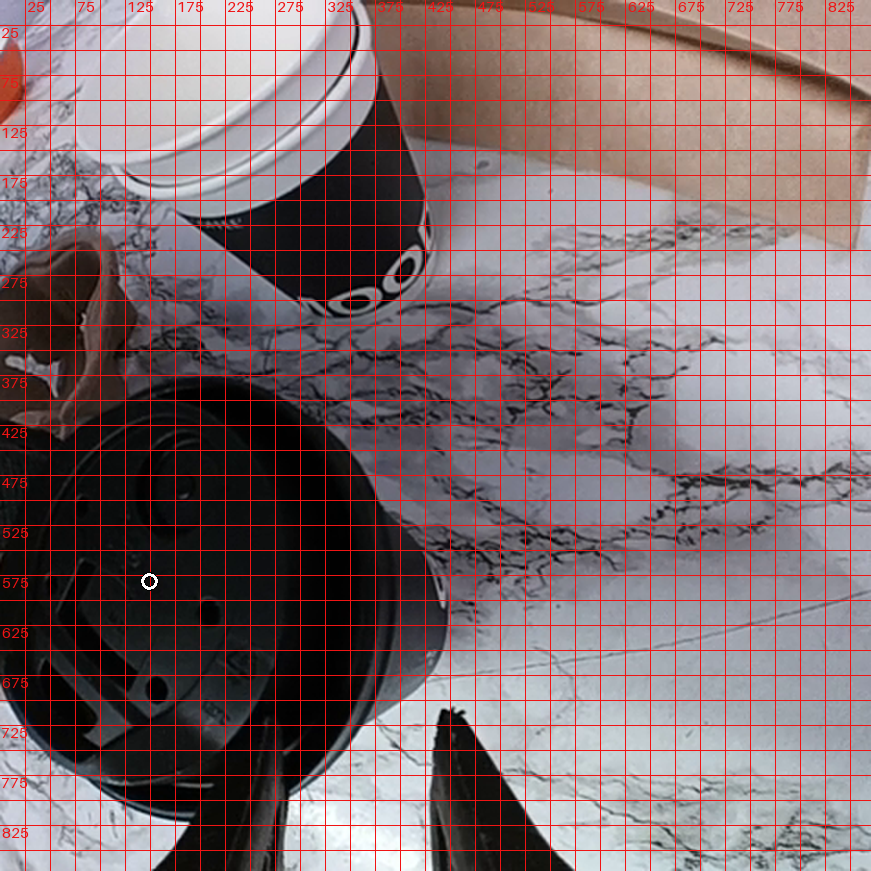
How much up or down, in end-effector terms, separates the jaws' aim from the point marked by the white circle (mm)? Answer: Up 19 millimetres.
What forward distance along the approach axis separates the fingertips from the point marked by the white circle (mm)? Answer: 19 millimetres.
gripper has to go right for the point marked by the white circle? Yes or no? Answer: No.
